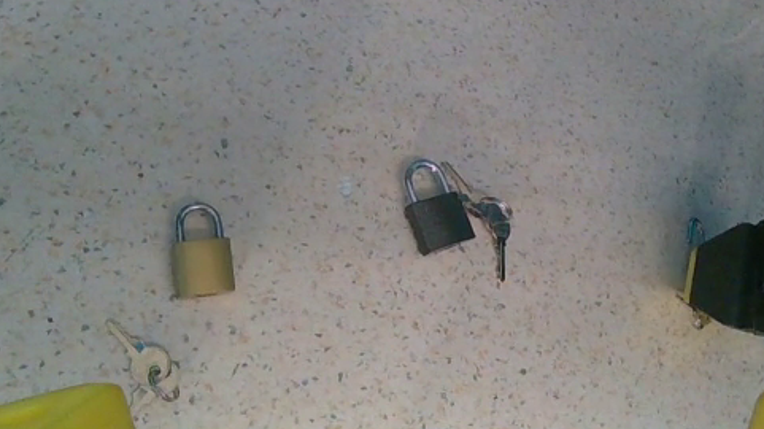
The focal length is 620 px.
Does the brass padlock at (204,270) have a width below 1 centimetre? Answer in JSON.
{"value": false}
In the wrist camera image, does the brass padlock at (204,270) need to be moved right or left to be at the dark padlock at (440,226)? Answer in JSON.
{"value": "right"}
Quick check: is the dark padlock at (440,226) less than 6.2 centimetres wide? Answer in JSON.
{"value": true}
